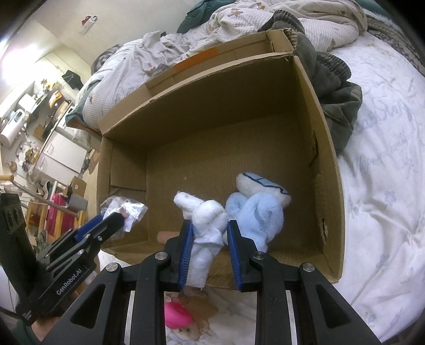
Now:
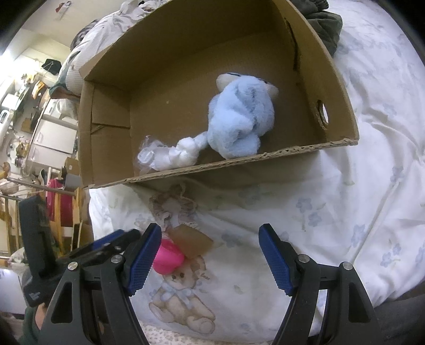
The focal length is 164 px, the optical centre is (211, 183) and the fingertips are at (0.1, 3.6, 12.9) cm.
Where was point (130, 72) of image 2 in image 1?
[149, 137]
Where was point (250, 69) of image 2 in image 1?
[267, 161]
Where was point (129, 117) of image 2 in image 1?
[145, 179]
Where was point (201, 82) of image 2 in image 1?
[218, 164]
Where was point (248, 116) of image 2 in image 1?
[262, 236]
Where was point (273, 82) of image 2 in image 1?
[288, 185]
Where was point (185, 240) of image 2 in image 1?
[194, 307]
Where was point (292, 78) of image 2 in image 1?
[306, 174]
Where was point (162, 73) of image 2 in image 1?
[180, 142]
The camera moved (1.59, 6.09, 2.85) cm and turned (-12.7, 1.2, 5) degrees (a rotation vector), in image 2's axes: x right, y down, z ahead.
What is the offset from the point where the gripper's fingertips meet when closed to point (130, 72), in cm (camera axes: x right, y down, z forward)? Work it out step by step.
Same point in image 1: (149, 137)
Lens distortion: too large to triangulate
Depth by eye ≈ 19.6 cm
Right of the camera ≈ -13.2 cm
Down from the camera ≈ -18.1 cm
Offset = (right, down, depth) - fingertips = (-13.2, -18.1, 19.6) - (0.1, 3.6, 12.9) = (-13.3, -21.7, 6.7) cm
If I closed now, would that point be between the fingertips? no
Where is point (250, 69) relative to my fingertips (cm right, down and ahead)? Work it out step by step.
Same point in image 1: (267, 161)
Lens distortion: too large to triangulate
Depth by eye ≈ 15.8 cm
Right of the camera ≈ 4.7 cm
Down from the camera ≈ -13.9 cm
Offset = (right, down, depth) - fingertips = (4.7, -13.9, 15.8) - (0.1, 3.6, 12.9) = (4.6, -17.5, 2.9) cm
If I closed now, would that point be between the fingertips? no
